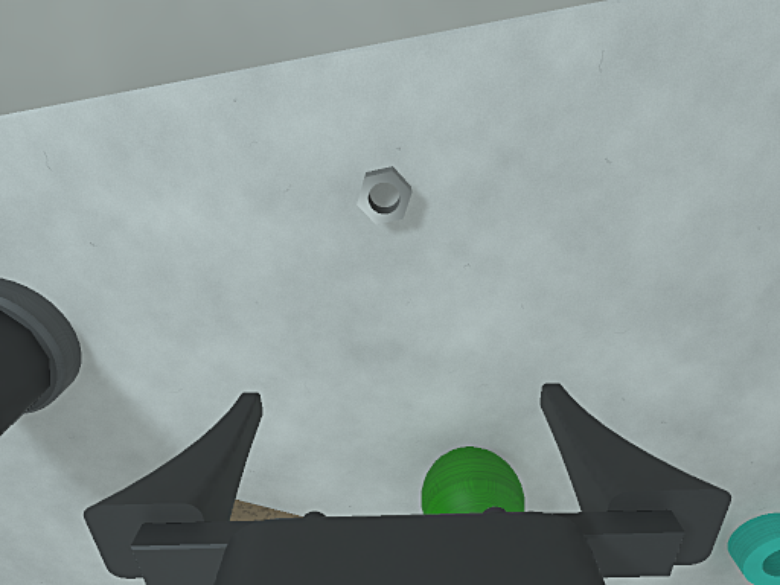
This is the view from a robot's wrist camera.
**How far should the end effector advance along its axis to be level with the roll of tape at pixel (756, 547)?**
12.1 cm from the fingertips.

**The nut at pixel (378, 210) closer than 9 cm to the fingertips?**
No.

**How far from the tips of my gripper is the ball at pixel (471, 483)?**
About 17.6 cm from the ball at pixel (471, 483).

